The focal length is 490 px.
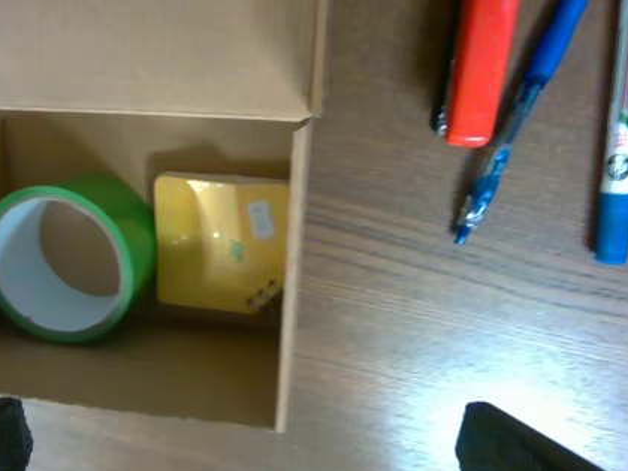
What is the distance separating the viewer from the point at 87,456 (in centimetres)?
34.3

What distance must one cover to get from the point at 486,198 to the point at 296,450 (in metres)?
0.208

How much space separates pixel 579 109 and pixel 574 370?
153 millimetres

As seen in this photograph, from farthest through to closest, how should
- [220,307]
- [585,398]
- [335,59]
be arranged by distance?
1. [585,398]
2. [220,307]
3. [335,59]

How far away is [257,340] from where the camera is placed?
287mm

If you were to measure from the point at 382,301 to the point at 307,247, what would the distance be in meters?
0.057

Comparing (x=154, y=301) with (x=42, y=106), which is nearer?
(x=42, y=106)

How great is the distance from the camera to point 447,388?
0.319 metres

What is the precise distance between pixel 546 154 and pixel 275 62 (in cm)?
17.4

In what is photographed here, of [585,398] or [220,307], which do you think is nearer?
[220,307]

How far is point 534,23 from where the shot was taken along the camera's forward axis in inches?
10.21

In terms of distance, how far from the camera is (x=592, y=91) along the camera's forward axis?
26.9 cm

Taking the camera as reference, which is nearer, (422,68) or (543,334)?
(422,68)

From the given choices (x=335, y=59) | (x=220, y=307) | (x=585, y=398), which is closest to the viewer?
(x=335, y=59)

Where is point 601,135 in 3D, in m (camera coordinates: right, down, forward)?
(0.148, -0.052, 0.275)

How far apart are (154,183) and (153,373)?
0.367ft

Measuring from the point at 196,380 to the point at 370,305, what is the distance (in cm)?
11.7

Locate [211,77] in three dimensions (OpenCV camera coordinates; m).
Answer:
(-0.037, -0.057, 0.171)

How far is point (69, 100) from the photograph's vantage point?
6.76 inches

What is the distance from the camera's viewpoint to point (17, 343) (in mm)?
254

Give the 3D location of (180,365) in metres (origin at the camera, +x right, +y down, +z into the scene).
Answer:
(-0.072, 0.070, 0.252)

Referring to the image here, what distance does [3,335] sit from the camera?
0.847ft

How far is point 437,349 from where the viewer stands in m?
0.311
